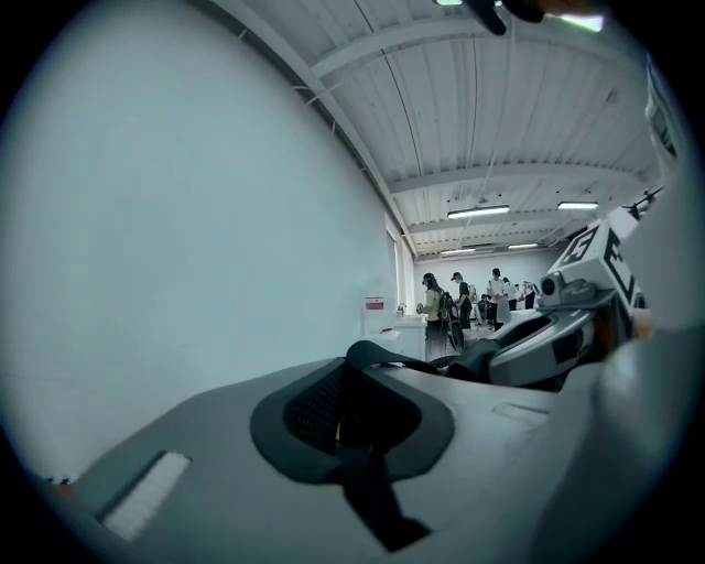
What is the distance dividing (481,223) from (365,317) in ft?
13.35

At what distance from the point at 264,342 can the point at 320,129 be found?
168.6 centimetres

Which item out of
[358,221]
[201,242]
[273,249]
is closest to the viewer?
[201,242]

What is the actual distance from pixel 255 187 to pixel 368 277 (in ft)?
4.37

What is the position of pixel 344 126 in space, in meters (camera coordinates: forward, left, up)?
(1.250, 0.067, 1.466)

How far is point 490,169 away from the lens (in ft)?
5.22

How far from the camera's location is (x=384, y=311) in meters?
1.33

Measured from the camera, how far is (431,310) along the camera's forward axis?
2347 mm

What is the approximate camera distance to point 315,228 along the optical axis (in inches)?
40.33

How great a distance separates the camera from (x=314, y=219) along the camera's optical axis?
102.1cm

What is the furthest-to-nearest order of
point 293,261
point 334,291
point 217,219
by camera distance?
1. point 334,291
2. point 293,261
3. point 217,219

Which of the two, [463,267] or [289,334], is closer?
[289,334]

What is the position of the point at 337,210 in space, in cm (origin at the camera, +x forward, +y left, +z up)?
(130.2, 11.2, 56.4)

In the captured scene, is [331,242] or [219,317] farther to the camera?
[331,242]

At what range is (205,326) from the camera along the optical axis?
0.43 metres

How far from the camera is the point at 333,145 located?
4.427ft

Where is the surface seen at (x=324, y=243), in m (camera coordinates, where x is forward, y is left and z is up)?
(1.099, 0.181, 0.241)

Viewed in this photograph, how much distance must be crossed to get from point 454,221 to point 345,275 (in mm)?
3849

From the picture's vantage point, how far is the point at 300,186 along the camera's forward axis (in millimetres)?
920

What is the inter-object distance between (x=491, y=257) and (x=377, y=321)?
5.97 metres

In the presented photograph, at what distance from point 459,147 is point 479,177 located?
0.59 metres

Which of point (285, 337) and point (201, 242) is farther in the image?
point (285, 337)

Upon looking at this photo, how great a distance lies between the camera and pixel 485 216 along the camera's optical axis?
10.975 ft
